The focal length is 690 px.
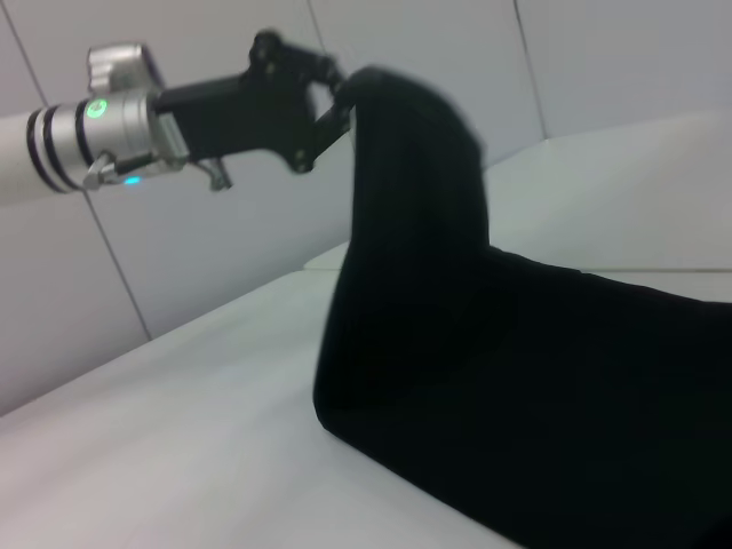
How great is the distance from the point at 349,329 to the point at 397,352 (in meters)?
0.039

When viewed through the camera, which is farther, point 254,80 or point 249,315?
point 249,315

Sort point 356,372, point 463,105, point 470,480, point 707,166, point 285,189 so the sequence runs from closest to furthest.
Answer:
point 470,480
point 356,372
point 707,166
point 285,189
point 463,105

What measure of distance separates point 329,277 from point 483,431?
19.20 inches

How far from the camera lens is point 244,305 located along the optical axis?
866 mm

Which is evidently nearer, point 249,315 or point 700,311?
point 700,311

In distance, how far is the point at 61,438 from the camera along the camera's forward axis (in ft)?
2.069

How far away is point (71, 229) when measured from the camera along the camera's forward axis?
84.8 cm

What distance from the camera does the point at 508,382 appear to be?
1.430 ft

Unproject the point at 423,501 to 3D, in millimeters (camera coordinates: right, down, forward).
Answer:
(26, 116, 356)

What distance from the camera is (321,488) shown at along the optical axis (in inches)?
15.78

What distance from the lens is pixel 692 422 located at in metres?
0.339

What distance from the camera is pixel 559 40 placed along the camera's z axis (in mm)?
1185

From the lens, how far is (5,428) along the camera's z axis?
2.343 ft

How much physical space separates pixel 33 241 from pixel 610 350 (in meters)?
0.679

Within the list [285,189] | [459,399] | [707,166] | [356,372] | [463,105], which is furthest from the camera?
[463,105]

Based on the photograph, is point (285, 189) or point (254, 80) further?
point (285, 189)

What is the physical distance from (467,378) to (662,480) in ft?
0.549

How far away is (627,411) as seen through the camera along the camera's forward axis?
0.367 m

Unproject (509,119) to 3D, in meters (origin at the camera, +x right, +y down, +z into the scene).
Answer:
(0.243, -0.280, 1.241)

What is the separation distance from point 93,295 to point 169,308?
0.319 feet

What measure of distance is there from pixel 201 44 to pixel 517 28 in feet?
1.932

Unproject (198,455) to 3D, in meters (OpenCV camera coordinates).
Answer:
(-0.125, 0.129, 0.499)
